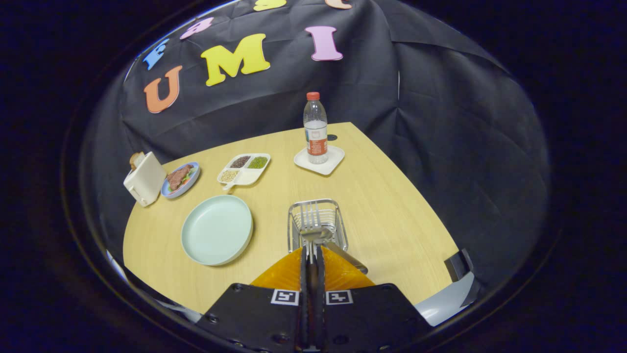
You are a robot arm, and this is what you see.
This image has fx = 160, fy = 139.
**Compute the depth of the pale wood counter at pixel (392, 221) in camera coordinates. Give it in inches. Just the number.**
11.4

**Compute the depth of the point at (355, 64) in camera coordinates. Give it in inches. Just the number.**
24.1

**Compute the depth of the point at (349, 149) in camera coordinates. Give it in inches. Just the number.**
20.5

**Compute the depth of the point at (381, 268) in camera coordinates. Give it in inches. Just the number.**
8.4

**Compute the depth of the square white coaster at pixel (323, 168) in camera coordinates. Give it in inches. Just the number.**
17.5

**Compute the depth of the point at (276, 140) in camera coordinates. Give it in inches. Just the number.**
25.1

